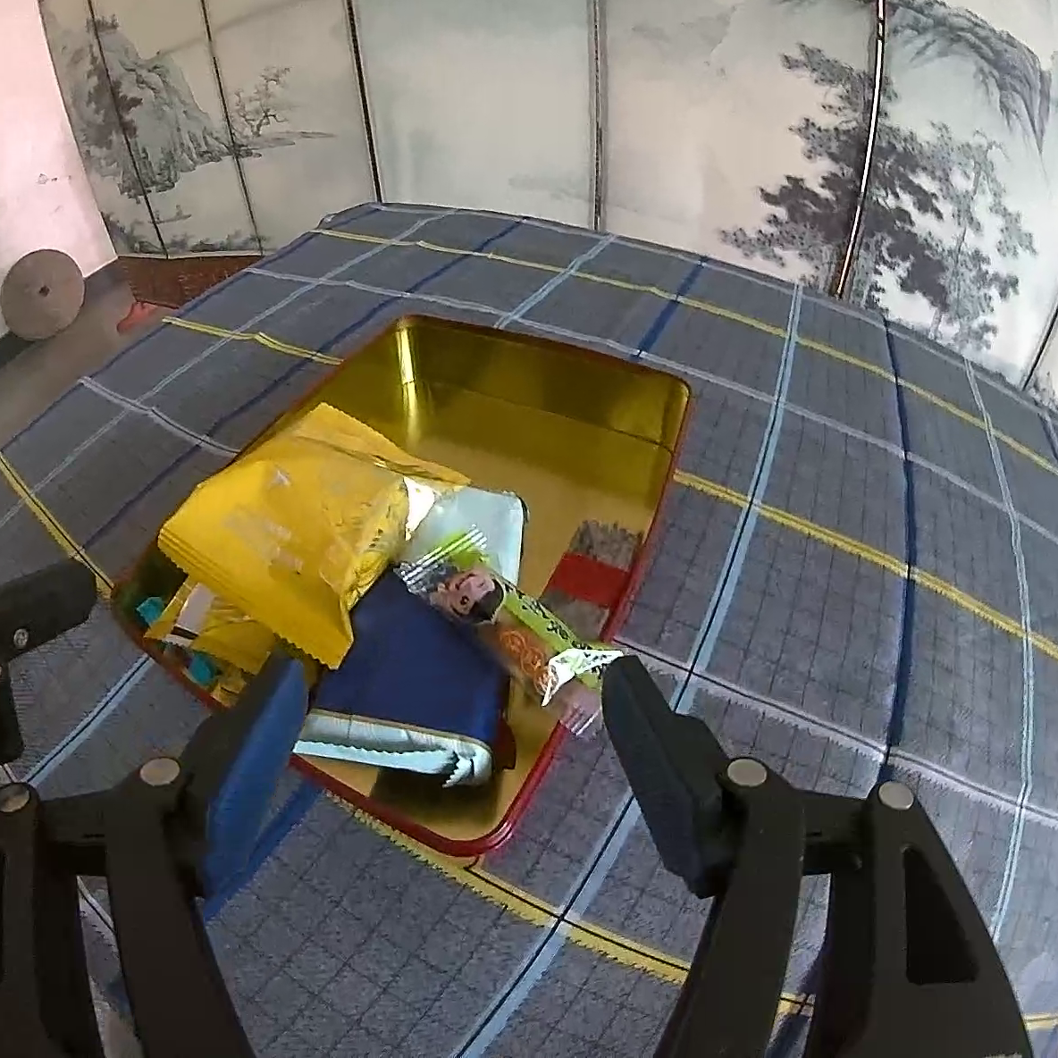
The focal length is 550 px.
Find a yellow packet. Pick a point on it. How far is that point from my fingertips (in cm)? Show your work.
Where the fingertips would meet: pixel (456, 666), depth ≈ 12.9 cm
Yellow packet: pixel (290, 535), depth ≈ 16.6 cm
Ahead = object depth − fingertip depth = 16.6 − 12.9 = 3.7 cm
Right of the fingertips ≈ -5.1 cm
Down from the fingertips ≈ -3.0 cm
Distance = √(ahead² + right² + down²) = √(3.7² + (-5.1)² + (-3.0)²) = 7.0 cm
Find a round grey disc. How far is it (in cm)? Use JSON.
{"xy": [42, 293], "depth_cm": 197.3}
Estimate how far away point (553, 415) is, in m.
0.310
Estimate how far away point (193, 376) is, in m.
0.384
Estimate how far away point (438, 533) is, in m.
0.184
